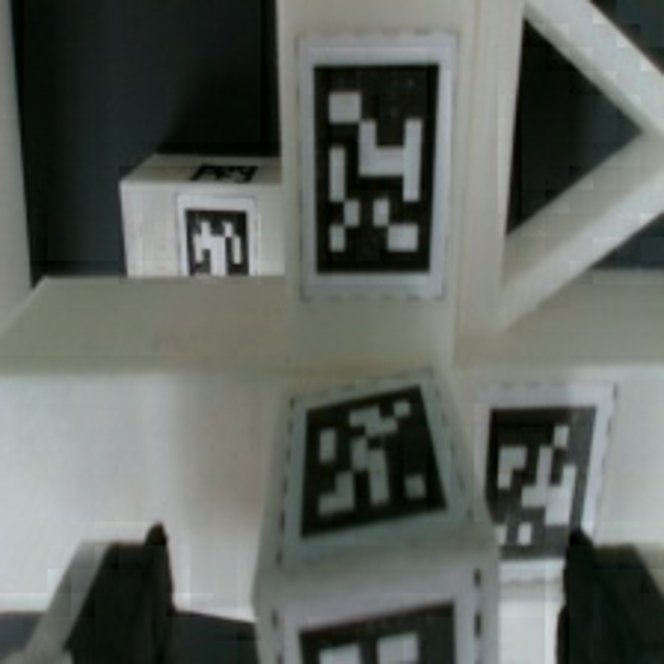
Do you think pixel x=152, y=87 or pixel x=333, y=277 is closer to the camera? Tell me briefly.
Pixel x=333, y=277, it seems.
Of pixel x=407, y=505 and pixel x=185, y=582, which has the smaller depth? Answer in a sentence.
Pretty sure it's pixel x=407, y=505.
What is the distance between the camera and pixel x=490, y=315 in mm? A rough figure will do. Tell me briefly.
Looks like 90 mm.
Distance of pixel x=22, y=457 from the lens in mm? A rough figure will do. Answer in a sentence.
That's 80 mm.
Could you estimate how far pixel x=478, y=223 is from the camera in mm? A rough figure will do. Answer in a sentence.
Pixel x=478, y=223 sits about 86 mm away.
